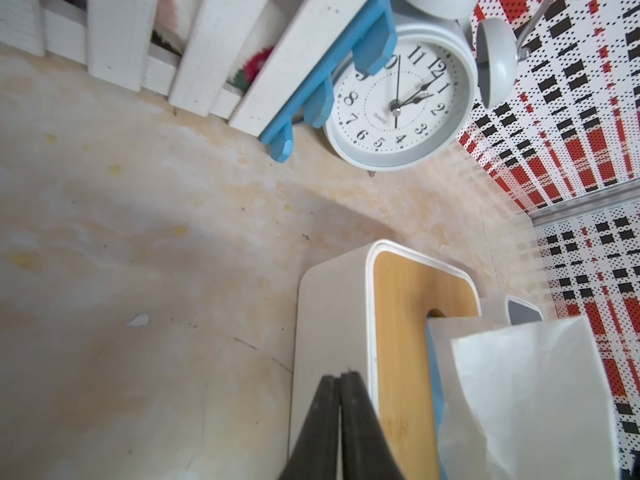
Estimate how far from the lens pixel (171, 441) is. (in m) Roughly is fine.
0.12

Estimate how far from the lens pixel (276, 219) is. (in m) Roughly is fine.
0.18

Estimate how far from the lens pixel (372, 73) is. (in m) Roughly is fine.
0.12

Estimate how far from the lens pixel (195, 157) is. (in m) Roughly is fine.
0.15

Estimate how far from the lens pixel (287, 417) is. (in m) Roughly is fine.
0.15

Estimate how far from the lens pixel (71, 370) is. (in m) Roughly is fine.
0.10

